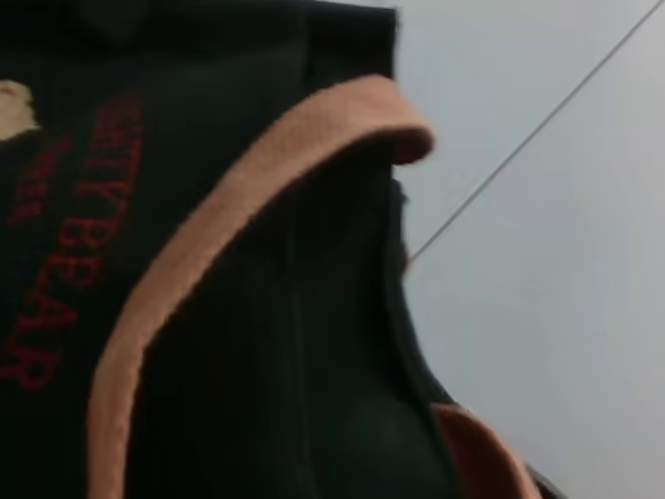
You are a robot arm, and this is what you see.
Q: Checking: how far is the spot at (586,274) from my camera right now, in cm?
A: Maybe 61.6cm.
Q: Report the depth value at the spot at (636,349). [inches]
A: Depth: 22.9in.
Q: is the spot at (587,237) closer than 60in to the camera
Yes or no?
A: Yes.
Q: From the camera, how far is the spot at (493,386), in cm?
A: I'd estimate 59.1cm.
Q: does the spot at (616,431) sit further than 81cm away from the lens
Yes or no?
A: No.
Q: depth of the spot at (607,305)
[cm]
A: I'd say 60.2cm.
